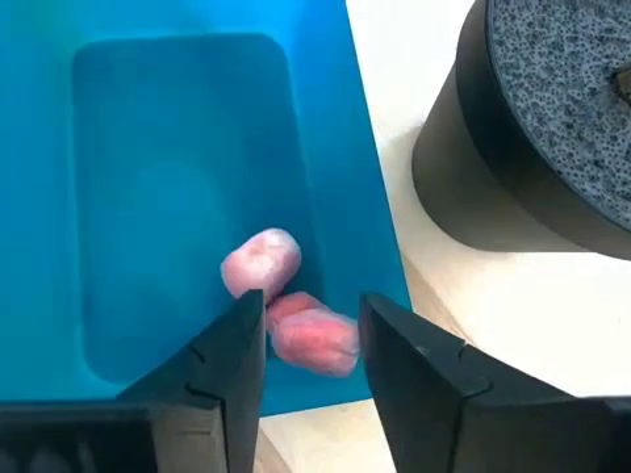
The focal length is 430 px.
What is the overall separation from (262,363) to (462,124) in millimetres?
110

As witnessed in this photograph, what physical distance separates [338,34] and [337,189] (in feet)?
0.201

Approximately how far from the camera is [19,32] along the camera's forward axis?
15.2 centimetres

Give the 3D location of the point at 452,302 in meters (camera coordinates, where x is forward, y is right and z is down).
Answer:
(0.217, 0.067, 0.033)

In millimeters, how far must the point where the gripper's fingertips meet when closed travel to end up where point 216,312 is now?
95

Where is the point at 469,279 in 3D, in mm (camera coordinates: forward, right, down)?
(222, 77, 21)

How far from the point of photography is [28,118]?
0.152m

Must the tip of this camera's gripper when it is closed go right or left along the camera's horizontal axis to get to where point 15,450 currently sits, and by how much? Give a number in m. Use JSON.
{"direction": "left", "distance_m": 0.027}

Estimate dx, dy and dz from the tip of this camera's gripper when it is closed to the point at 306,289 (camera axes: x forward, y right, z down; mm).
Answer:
(90, -6, 7)

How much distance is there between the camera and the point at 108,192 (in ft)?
0.623

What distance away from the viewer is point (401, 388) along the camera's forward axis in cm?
8.2

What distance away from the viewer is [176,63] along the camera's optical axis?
8.21 inches

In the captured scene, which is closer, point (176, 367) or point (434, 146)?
point (176, 367)

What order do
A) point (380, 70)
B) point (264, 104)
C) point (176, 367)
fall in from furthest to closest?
point (380, 70), point (264, 104), point (176, 367)

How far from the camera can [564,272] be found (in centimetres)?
23.5

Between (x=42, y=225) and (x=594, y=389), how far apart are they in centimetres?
26.6

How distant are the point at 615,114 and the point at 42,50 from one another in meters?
0.221

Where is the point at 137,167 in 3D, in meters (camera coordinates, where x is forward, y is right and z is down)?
(0.195, -0.084, -0.032)

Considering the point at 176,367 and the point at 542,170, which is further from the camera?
the point at 542,170

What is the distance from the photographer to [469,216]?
18.6 centimetres

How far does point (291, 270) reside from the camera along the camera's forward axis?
181mm

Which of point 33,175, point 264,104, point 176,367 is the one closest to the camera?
point 176,367

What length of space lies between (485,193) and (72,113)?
184 mm

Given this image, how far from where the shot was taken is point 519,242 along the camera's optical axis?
183 mm

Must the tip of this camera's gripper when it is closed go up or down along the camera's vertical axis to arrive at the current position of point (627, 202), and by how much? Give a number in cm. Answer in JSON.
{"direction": "up", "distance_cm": 2.8}

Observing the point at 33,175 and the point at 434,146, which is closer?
the point at 33,175

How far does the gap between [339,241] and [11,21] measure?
15.2 cm
